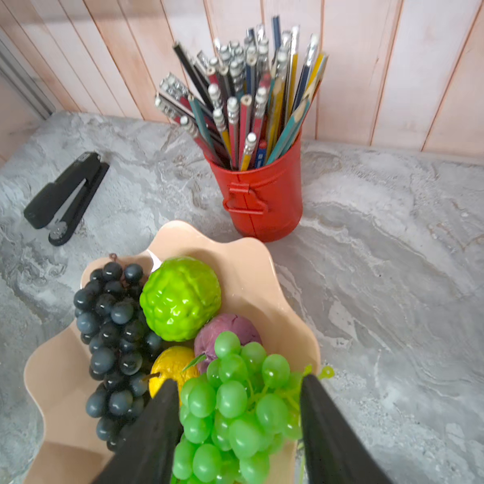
1. A vertical partition drawn in the image halfway between the red pencil cup at <261, 194> and the bumpy lime-green fruit at <181, 291> splits the picture in two. Which part holds the red pencil cup at <261, 194>: left or right?
right
2. If a scanner bar swept this photo starting at its right side, which would it pass over later, the yellow fruit at <173, 360> or the red pencil cup at <261, 194>?
the yellow fruit
3. If the gripper moves left in the camera's view, relative to the yellow fruit at <173, 360> is it heading toward it or away from it?
toward it
